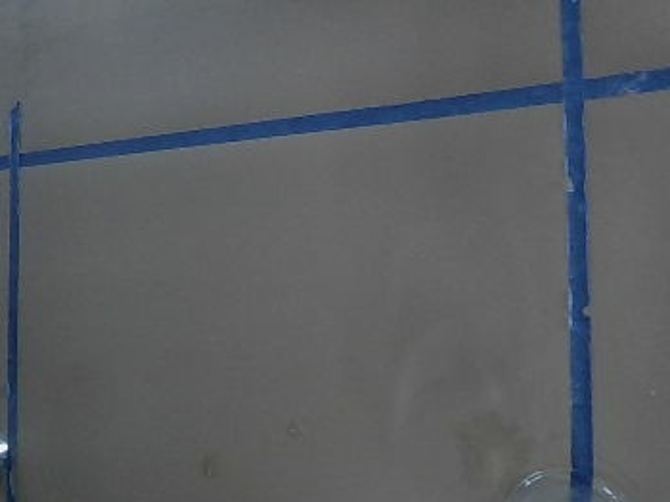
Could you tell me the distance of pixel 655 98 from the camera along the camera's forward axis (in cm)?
39.4

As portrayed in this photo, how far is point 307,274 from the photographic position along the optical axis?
49.1 centimetres

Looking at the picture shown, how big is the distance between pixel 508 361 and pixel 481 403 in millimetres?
25

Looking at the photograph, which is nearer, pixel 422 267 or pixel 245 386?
pixel 422 267

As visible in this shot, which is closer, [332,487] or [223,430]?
[332,487]

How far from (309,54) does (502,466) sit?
0.801ft

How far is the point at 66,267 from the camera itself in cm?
59.7

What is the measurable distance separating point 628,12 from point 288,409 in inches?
10.67

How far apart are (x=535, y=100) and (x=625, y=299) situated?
104 mm

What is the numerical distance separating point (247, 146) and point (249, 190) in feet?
0.085

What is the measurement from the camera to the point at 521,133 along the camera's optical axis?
1.401 feet

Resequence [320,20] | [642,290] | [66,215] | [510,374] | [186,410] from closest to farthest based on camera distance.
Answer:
[642,290] → [510,374] → [320,20] → [186,410] → [66,215]

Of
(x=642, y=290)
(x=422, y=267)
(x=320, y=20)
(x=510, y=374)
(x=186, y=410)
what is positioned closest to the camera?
(x=642, y=290)

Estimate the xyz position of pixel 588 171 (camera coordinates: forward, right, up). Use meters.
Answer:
(0.409, 0.118, 0.037)

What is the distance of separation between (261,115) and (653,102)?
0.221m

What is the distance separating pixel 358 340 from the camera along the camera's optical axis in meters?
0.472

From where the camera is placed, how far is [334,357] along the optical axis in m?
0.480

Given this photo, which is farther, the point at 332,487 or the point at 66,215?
the point at 66,215

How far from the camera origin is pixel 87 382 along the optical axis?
0.582 m

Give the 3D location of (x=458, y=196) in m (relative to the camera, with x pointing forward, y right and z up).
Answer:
(0.444, 0.062, 0.027)

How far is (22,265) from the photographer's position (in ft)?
2.037

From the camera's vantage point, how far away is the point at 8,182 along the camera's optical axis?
0.632 metres

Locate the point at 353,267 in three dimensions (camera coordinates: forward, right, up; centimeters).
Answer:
(47.5, 1.0, -0.9)
